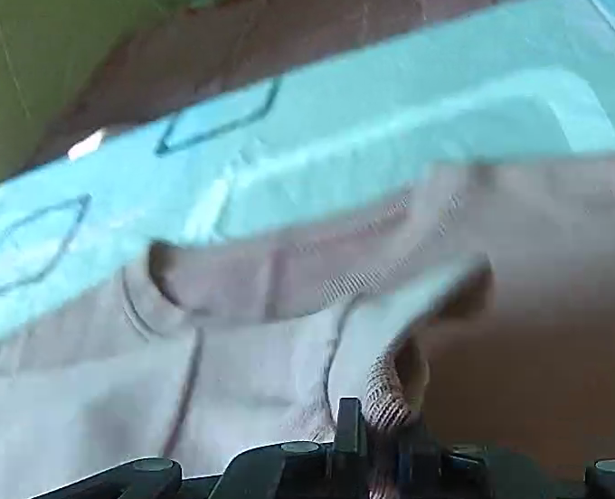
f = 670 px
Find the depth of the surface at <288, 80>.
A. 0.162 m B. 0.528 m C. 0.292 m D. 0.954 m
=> B
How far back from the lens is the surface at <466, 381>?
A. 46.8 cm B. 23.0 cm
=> B
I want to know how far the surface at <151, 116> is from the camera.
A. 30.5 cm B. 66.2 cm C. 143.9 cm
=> C
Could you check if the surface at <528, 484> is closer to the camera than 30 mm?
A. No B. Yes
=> A
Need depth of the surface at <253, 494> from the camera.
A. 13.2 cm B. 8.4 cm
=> B
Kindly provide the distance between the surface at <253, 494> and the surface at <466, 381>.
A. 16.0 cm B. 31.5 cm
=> A
